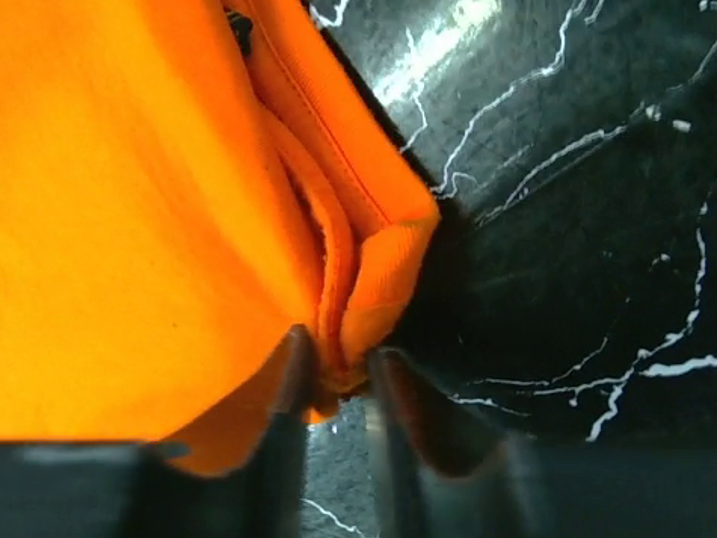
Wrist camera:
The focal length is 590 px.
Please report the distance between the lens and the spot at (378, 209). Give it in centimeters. 13.1
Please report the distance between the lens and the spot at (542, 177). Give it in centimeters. 12.2
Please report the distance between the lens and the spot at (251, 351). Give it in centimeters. 15.1
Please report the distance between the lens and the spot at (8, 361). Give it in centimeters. 20.4
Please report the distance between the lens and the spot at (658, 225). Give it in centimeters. 11.4
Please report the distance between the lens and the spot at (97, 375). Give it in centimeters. 18.4
